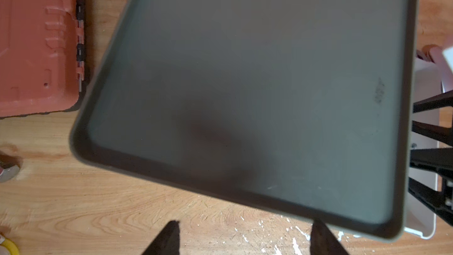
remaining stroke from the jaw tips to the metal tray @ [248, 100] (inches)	2.4
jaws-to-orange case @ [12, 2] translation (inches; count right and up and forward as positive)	(-11.4, 3.3, 9.0)
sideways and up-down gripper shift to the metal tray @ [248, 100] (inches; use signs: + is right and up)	(0.1, 1.3)
